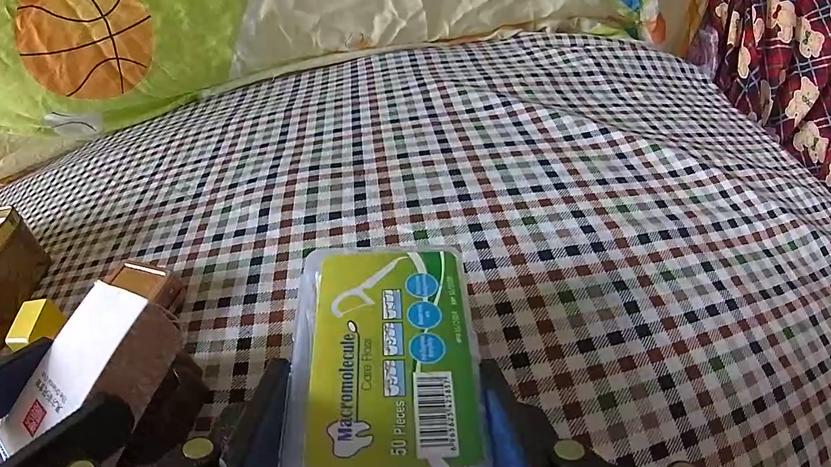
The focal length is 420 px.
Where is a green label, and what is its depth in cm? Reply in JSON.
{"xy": [392, 388], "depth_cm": 10.1}
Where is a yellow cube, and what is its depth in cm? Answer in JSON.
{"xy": [39, 318], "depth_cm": 15.6}
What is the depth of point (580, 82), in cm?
29.2
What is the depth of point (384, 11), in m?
0.342
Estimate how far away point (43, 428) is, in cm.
8.8
